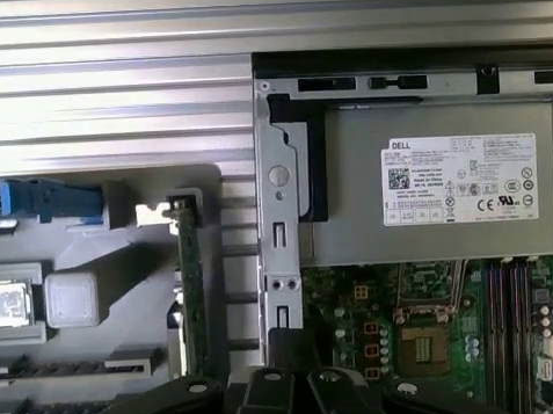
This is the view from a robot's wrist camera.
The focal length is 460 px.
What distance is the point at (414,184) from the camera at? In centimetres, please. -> Approx. 22.7 cm.
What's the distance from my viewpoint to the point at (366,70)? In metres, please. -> Approx. 0.214 m.
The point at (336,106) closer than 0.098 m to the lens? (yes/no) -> No.
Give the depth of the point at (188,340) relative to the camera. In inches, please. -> Approx. 11.8 in.
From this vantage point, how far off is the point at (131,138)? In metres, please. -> Approx. 0.373 m.
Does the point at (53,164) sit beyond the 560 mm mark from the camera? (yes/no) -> No.
